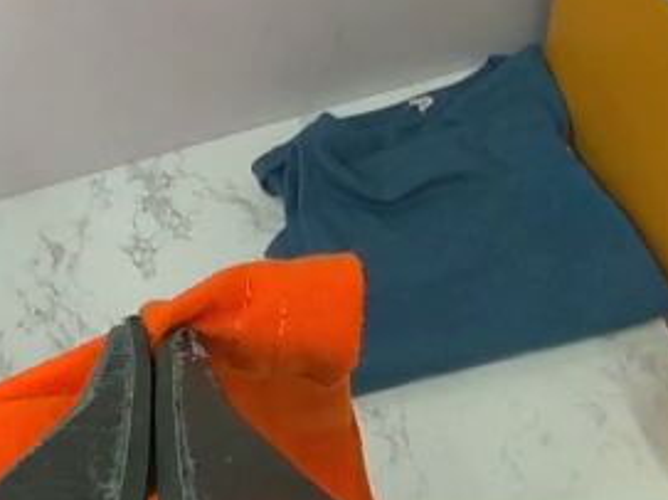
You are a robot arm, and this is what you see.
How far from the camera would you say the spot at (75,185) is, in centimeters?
88.4
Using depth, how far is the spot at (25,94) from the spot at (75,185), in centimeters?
11.5
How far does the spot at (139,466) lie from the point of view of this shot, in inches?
3.6
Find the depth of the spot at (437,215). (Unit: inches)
30.8
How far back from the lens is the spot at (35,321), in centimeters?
80.0
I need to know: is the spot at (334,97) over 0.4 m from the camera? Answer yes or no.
yes
